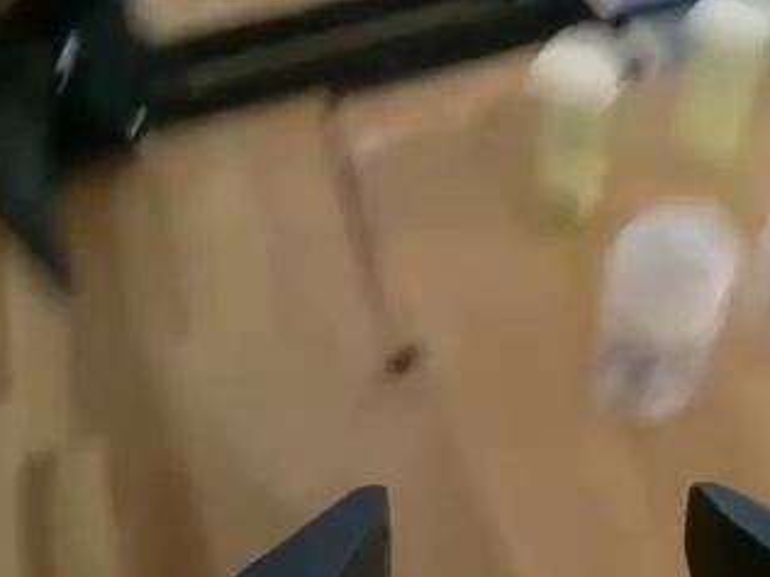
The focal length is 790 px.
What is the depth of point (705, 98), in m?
0.269
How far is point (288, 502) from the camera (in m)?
0.393
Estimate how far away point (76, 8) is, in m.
0.541
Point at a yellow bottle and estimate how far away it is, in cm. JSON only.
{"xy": [576, 71], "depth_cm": 24.0}
